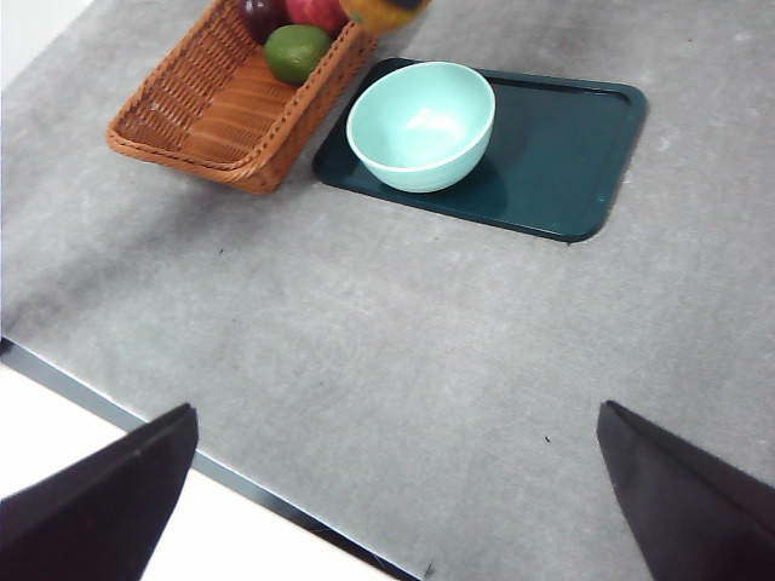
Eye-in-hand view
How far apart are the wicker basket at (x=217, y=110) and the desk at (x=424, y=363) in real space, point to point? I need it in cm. About 37.4 centimeters, straight-line.
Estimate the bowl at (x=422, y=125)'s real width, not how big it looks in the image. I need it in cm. Around 11.9 centimeters, I'd say.
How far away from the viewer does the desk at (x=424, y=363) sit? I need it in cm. 39.3 centimeters.
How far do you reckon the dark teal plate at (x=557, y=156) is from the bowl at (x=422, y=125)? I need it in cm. About 12.3 centimeters.
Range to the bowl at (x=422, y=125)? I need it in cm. It's 49.2 centimeters away.
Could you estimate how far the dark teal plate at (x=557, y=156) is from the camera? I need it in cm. Roughly 45.3 centimeters from the viewpoint.
